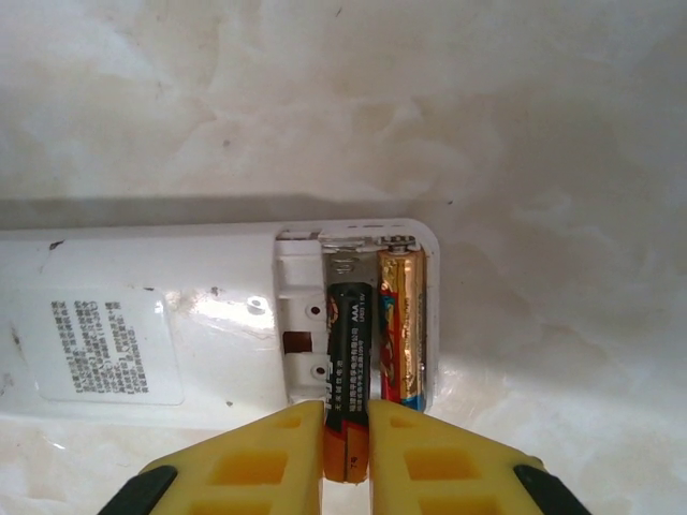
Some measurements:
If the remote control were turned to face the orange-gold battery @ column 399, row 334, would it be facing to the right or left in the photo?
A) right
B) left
A) right
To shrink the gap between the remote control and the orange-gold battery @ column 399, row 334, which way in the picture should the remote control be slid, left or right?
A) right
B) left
A) right
